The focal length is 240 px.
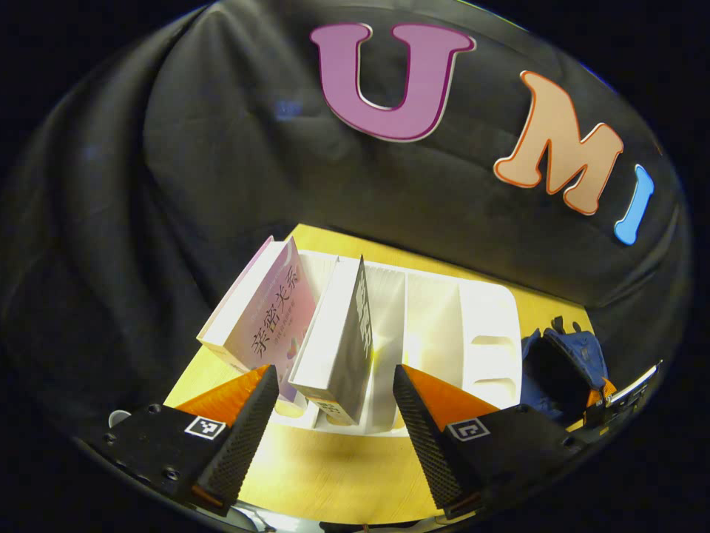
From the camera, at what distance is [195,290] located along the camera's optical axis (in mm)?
611

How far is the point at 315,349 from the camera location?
16.0cm

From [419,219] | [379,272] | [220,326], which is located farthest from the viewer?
[419,219]

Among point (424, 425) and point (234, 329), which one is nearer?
point (424, 425)

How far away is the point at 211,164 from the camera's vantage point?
16.18 inches

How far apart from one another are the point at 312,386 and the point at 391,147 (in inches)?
17.87

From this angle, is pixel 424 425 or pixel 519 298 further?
pixel 519 298

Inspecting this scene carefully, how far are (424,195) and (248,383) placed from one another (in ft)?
1.631

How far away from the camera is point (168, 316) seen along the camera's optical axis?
0.536 metres

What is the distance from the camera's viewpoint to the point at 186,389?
26.2 centimetres

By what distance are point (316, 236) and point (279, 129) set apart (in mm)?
343

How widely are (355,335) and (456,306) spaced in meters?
0.166

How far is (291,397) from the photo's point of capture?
23.9cm

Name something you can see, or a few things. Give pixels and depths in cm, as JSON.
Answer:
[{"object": "pale pink book", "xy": [268, 318], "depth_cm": 20.5}, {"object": "dark book", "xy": [339, 348], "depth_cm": 16.6}, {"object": "white plastic bookshelf", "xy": [435, 326], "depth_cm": 36.8}]

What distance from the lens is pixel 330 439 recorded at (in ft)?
0.852

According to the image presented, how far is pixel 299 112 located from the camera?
37.1cm

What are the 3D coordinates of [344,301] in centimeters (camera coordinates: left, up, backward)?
(0.9, -3.5, -20.4)

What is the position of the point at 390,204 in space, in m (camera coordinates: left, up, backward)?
(-0.084, 0.164, -0.534)
